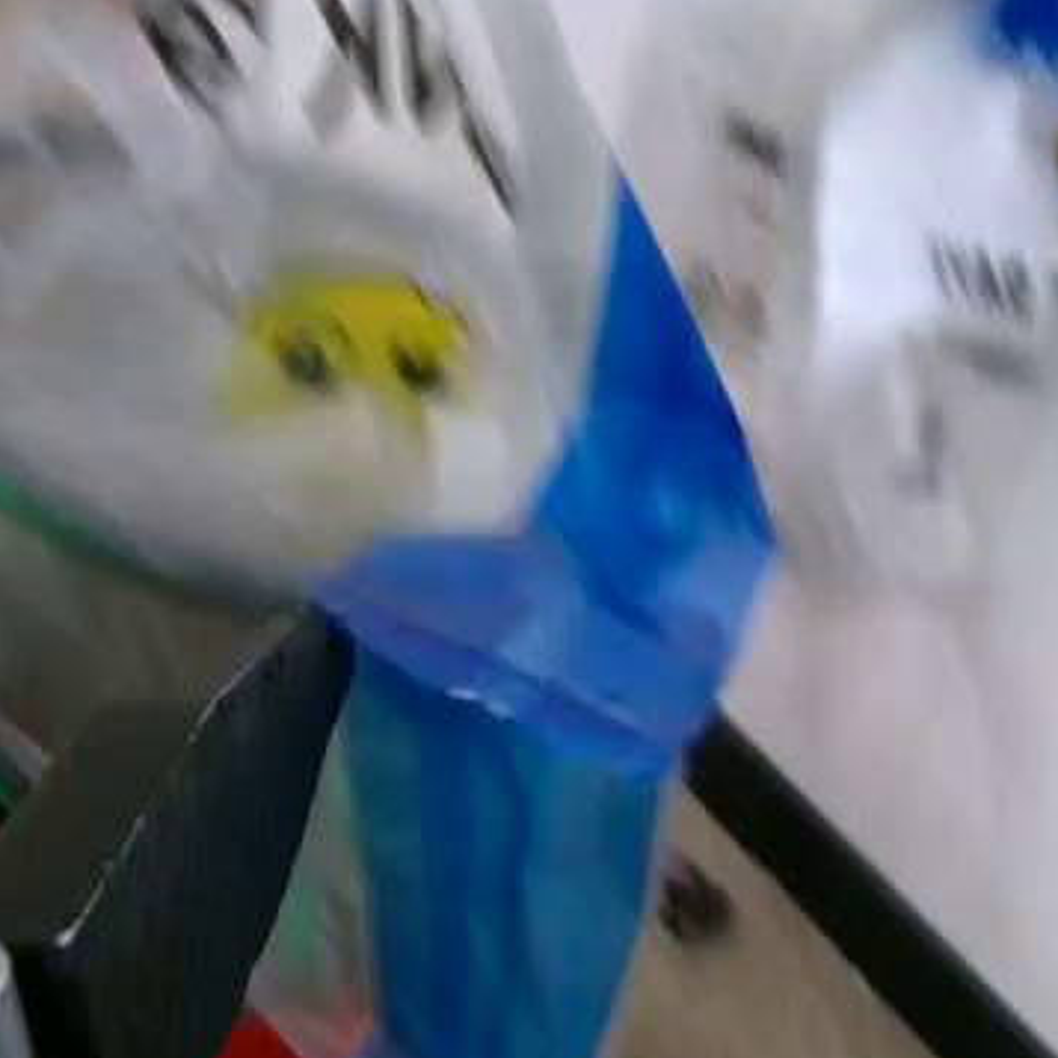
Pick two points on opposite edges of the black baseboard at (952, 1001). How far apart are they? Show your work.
Real span ~ 4.3 cm
Edge pixels: (919, 1035), (976, 979)
Span in the image = sqrt((976 - 919)**2 + (1035 - 979)**2) = 80 px
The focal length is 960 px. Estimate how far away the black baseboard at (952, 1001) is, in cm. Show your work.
Depth = focal length * real span / span in the image = 960 * 4.3 / 80 = 51.6 cm
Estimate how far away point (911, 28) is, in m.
0.402
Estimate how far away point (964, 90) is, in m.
0.412
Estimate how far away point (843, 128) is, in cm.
40.7
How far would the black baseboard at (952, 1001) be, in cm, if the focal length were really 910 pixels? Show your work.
Depth = focal length * real span / span in the image = 910 * 4.3 / 80 = 48.9 cm
